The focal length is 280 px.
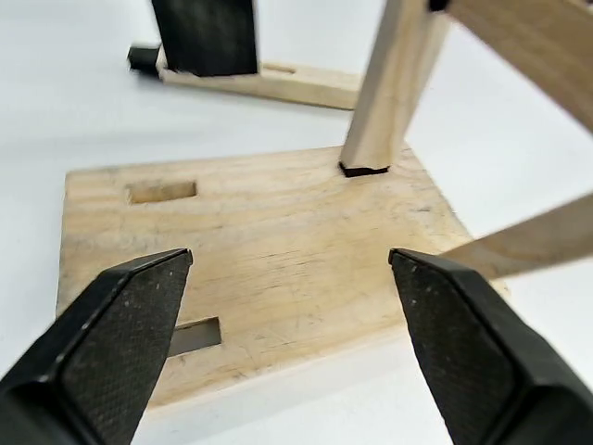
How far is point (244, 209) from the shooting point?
0.175 metres

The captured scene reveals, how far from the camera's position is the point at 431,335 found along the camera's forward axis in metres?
0.074

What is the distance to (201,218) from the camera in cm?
16.7

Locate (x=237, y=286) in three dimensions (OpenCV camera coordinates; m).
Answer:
(-0.029, 0.024, 0.147)

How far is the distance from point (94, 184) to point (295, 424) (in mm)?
179

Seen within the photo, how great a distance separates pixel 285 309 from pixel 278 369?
28mm

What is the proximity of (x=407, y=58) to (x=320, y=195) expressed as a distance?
8.8cm

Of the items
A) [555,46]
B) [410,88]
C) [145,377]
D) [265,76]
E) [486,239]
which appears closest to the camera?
[145,377]

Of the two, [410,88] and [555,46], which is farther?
[410,88]

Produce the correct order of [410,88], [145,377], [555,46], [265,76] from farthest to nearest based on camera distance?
[265,76] → [410,88] → [555,46] → [145,377]

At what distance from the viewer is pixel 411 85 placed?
16.5 cm

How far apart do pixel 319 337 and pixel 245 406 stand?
52 millimetres

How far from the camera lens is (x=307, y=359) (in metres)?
0.134

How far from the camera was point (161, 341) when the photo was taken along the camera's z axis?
81mm

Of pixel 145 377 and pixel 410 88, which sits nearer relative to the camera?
pixel 145 377

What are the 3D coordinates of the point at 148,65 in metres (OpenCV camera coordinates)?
(-0.139, -0.168, 0.271)

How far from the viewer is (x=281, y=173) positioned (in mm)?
195

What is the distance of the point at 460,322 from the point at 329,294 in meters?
0.092

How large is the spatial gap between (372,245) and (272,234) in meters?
0.061

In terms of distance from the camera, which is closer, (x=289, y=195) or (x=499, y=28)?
(x=499, y=28)

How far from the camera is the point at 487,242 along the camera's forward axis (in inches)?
4.73

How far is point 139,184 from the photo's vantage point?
0.176 m

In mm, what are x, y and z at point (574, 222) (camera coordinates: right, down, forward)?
(91, -6, 90)
